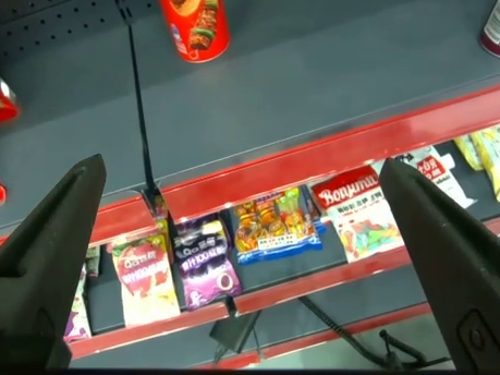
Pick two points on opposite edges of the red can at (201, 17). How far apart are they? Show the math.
True size ≈ 6.3 cm
Endpoints: (168, 24), (224, 14)
Apparent size = √((224 - 168)² + (24 - 14)²) = 57 px
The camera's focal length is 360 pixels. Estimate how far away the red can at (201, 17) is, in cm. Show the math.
Distance from the camera = focal length · true size / apparent size = 360 · 6.3 / 57 = 39.8 cm
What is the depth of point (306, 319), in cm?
97.9
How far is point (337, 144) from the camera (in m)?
0.324
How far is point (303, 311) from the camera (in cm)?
99.0
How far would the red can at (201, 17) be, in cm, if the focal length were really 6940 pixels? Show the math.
Distance from the camera = focal length · true size / apparent size = 6940 · 6.3 / 57 = 767.1 cm
